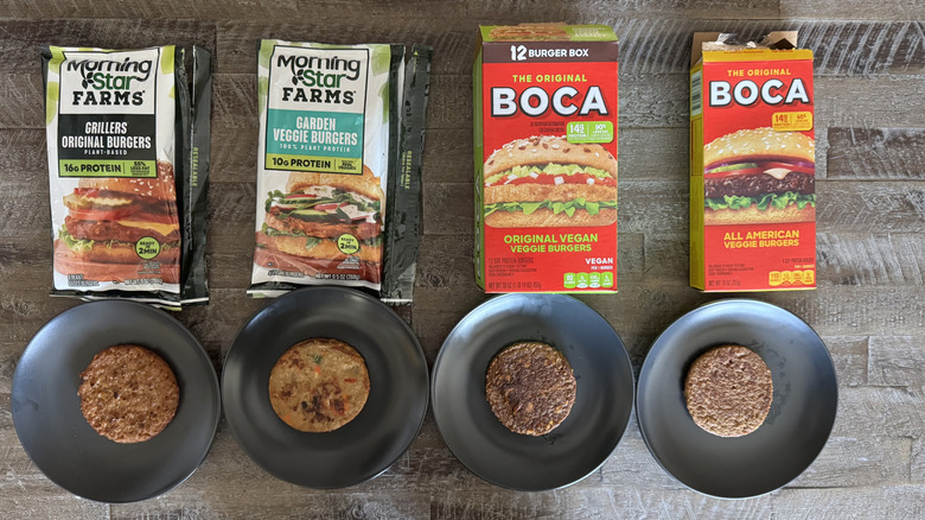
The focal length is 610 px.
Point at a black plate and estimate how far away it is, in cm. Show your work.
Pixel: (76, 436)
Endpoints: (24, 355), (204, 455)
Span in pixels = sqrt((204 - 24)**2 + (455 - 355)**2) = 206 px
Actual span ~ 19.5 cm
Distance = focal length * actual span / span in pixels = 610 * 19.5 / 206 = 57.7 cm
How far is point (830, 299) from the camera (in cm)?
60.4
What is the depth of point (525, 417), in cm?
57.8
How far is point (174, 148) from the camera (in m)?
0.576
